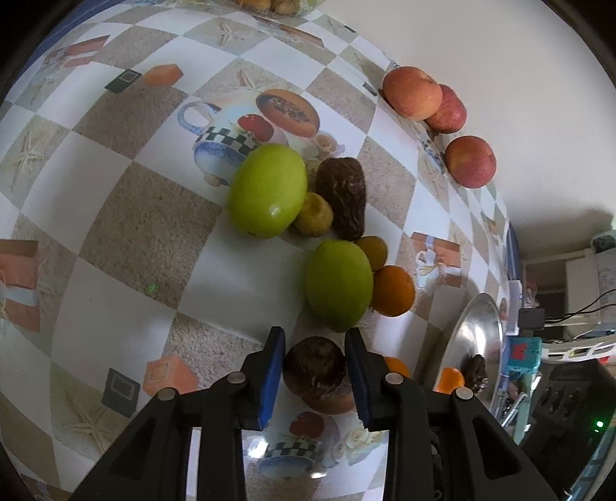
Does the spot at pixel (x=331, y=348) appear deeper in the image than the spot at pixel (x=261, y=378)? yes
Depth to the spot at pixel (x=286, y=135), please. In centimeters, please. 14.4 centimeters
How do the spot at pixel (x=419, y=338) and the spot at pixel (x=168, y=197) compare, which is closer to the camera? the spot at pixel (x=168, y=197)
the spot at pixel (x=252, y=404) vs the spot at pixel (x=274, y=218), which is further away the spot at pixel (x=274, y=218)
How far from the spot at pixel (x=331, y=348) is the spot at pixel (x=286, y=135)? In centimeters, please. 13.9 centimeters
